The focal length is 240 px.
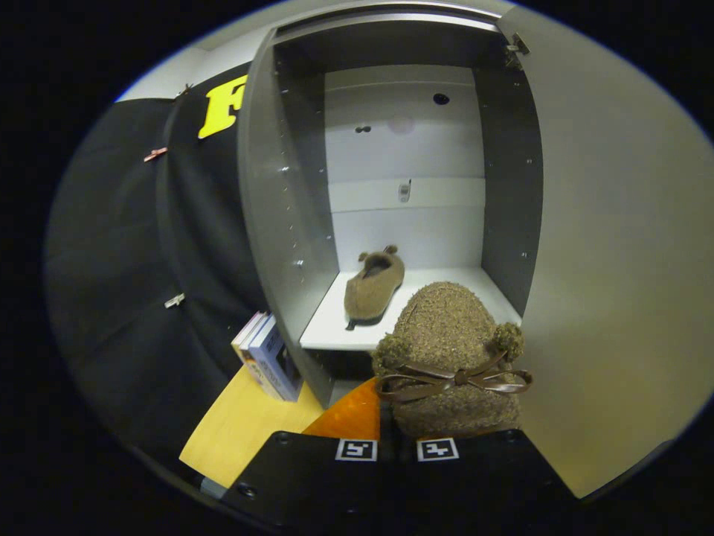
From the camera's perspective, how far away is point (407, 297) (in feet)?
1.479

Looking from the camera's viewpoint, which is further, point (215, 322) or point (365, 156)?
point (215, 322)

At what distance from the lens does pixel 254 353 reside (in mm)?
476

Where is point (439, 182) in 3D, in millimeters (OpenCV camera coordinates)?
(168, -212, 467)

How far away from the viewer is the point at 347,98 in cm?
41.3

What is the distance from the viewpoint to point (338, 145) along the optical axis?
47.0 centimetres

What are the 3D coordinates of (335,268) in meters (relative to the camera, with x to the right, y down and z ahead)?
(-0.051, 0.001, 0.563)

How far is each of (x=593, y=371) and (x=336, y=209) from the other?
557 mm

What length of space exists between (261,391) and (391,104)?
2.982ft

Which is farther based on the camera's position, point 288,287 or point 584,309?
point 288,287

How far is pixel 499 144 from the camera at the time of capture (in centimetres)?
32.2

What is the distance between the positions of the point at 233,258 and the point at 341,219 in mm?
520

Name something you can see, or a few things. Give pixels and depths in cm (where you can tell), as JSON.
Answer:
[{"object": "shelf", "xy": [323, 324], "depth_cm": 39.2}, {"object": "fuzzy slipper", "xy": [451, 358]}, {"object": "open cabinet", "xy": [512, 185], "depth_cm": 30.8}]

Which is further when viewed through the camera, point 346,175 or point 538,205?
point 346,175

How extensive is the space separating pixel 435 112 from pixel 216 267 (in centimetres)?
91.6

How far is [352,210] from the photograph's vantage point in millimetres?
532

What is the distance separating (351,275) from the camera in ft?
1.904

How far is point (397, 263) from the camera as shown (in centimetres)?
46.9
